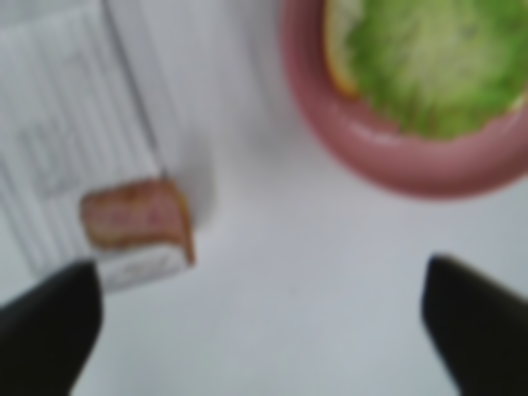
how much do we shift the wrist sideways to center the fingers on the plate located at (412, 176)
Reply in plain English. I'd say 10.6 cm right.
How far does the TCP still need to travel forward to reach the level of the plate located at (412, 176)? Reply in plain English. 16.0 cm along the approach axis.
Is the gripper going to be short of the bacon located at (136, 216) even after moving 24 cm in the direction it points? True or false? false
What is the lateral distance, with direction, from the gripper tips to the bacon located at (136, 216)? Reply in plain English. Roughly 8.5 cm left for the bacon located at (136, 216).
